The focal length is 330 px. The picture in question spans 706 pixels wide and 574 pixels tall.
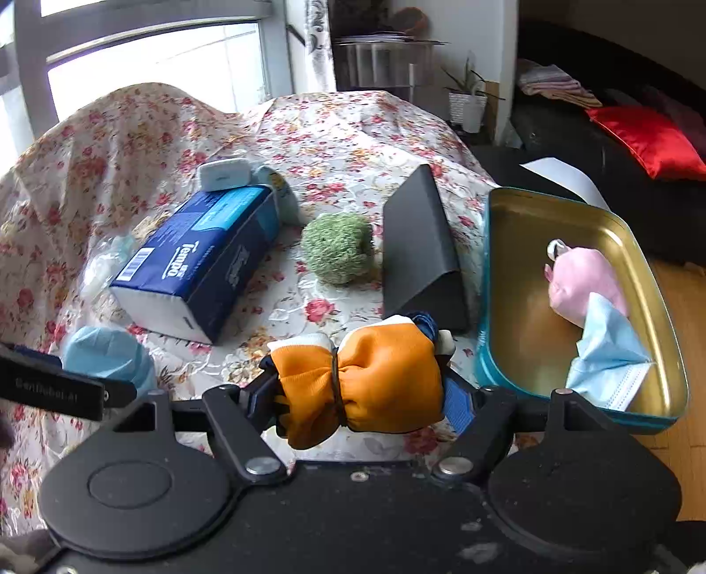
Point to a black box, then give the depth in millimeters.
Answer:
[419,256], 223 millimeters

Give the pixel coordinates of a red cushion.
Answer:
(649,141)

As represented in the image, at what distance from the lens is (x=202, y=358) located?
22.3 centimetres

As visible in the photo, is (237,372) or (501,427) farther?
(237,372)

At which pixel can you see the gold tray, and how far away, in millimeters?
(521,274), 297 millimeters

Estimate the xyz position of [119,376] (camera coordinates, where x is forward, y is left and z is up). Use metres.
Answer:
(0.170, 0.159, -0.056)

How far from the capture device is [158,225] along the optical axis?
12.41 inches

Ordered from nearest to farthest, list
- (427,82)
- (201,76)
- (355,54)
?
(355,54) → (427,82) → (201,76)

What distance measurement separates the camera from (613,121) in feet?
2.401

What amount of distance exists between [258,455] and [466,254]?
0.915ft

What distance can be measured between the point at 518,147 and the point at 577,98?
44.4 cm

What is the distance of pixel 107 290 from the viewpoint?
22.7 cm

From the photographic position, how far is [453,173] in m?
0.396

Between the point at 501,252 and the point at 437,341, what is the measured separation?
227mm

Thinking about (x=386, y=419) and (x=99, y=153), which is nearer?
(x=386, y=419)

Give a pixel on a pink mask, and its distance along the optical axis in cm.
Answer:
[583,278], 22.0 cm

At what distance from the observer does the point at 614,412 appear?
0.508 feet

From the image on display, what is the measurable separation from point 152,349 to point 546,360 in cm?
31.7

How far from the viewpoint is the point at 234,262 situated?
0.252 metres

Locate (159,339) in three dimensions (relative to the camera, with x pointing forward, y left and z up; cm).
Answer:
(23.7, 16.8, -4.0)

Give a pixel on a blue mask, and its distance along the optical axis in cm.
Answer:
(609, 353), 17.5 cm

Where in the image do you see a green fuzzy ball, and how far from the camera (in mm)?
(340, 254), 239 mm

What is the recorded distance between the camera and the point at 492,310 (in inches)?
10.47
